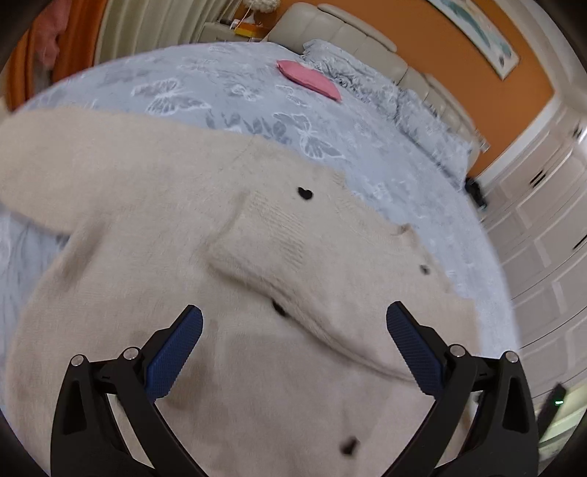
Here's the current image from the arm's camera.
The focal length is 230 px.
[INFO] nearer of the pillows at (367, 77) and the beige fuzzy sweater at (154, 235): beige fuzzy sweater
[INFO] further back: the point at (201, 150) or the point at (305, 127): point at (305, 127)
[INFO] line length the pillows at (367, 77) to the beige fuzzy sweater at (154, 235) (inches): 52.6
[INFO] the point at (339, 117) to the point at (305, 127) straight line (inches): 9.4
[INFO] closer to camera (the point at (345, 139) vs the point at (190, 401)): point at (190, 401)
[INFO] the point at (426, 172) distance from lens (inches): 31.0
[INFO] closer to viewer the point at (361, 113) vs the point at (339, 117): point at (339, 117)
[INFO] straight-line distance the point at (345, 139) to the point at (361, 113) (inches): 17.1
